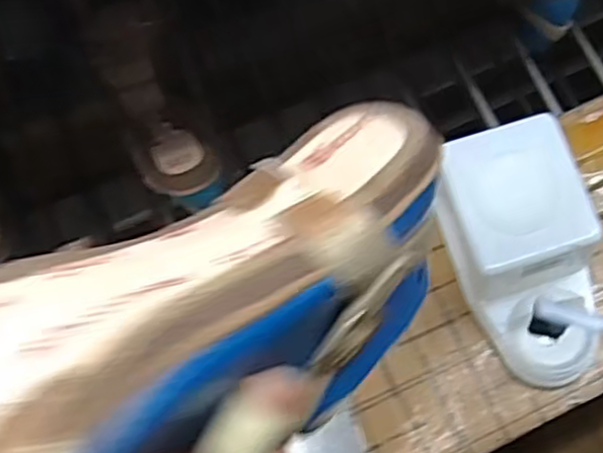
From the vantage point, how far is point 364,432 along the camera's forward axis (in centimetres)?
56.4

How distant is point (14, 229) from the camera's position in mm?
743

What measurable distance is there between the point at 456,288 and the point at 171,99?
0.32m

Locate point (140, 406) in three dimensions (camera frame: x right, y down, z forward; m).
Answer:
(-0.040, 0.047, 0.195)

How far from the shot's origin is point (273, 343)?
0.785ft

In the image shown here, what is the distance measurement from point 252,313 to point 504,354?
370 millimetres

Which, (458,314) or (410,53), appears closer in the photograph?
(458,314)

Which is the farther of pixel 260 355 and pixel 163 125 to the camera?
pixel 163 125

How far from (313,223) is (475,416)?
0.37 metres

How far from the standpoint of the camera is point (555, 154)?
0.50m

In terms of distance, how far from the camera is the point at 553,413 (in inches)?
21.26

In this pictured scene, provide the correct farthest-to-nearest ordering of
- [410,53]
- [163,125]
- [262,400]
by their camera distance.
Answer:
[410,53] > [163,125] > [262,400]

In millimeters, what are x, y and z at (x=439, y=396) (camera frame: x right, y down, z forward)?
(112, 138, 563)

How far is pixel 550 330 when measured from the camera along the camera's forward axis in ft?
1.21

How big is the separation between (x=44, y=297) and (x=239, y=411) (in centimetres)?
6.6

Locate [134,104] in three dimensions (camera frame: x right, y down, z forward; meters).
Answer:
(-0.145, -0.110, 0.699)

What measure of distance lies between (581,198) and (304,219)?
31.6cm

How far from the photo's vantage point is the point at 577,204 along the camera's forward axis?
0.49 metres

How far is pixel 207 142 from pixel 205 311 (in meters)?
0.50

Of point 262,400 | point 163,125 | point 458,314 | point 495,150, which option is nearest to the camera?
point 262,400

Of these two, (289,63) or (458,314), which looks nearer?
(458,314)

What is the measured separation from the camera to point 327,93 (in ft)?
3.34

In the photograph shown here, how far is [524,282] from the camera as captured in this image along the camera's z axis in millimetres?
513
